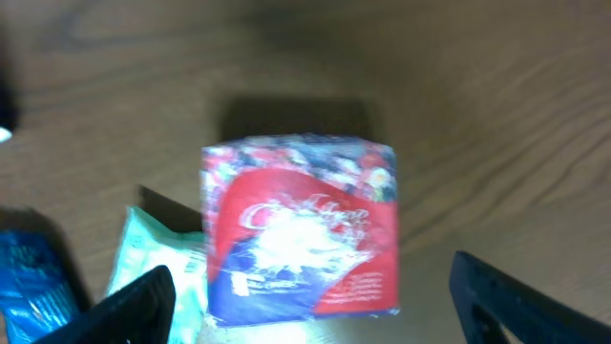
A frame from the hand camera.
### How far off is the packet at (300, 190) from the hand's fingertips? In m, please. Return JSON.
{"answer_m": 0.077}

